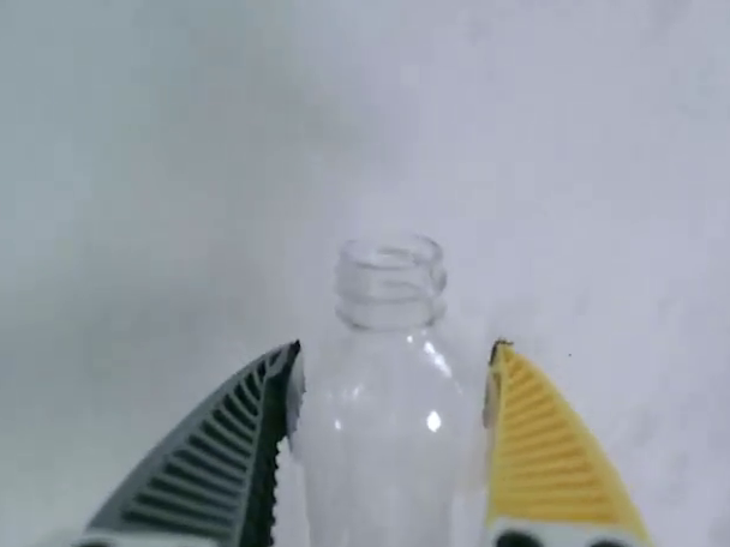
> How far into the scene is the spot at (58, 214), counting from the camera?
24.4 cm
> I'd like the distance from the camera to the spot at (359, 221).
24.1 cm
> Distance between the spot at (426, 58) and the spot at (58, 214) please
18.1 cm
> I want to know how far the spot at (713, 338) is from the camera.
23.1 cm
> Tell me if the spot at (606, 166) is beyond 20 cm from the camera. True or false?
True
